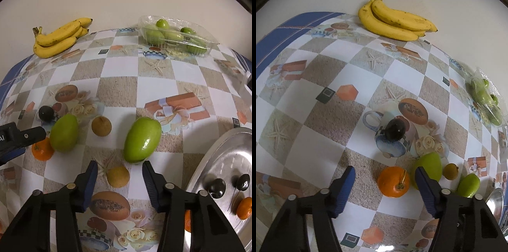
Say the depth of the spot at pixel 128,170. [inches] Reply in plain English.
Seen from the camera, the spot at pixel 128,170 lies at a depth of 5.4 inches.

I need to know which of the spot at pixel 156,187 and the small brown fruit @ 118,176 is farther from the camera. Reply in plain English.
When the spot at pixel 156,187 and the small brown fruit @ 118,176 are compared by camera distance, the farther is the small brown fruit @ 118,176.

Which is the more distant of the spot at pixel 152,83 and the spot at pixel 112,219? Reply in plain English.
Of the two, the spot at pixel 152,83 and the spot at pixel 112,219, the farther is the spot at pixel 152,83.

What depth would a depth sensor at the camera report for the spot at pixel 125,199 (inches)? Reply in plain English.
The depth of the spot at pixel 125,199 is 4.8 inches.

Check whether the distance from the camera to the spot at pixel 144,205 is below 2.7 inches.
nope

